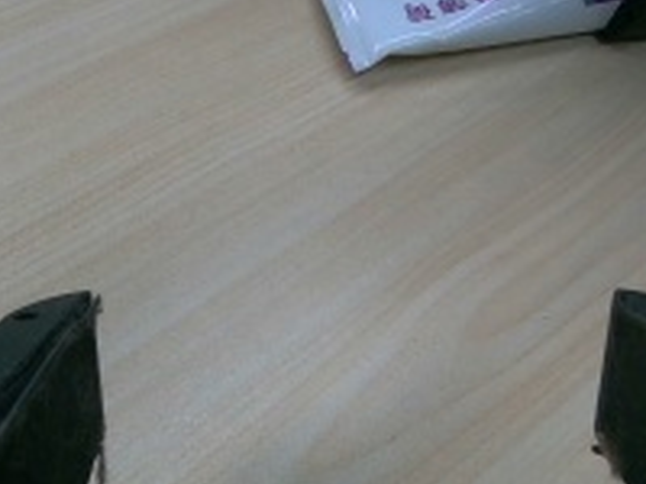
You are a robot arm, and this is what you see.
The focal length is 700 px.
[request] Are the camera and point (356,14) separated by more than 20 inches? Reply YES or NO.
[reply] NO
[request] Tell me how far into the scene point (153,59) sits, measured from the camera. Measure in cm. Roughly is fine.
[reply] 20 centimetres
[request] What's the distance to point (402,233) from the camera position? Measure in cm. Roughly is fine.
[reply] 18 centimetres
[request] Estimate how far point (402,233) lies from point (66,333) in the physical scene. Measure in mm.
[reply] 104 millimetres
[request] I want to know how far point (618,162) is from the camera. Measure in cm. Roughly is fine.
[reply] 20 centimetres
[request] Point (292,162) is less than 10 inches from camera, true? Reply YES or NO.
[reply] YES
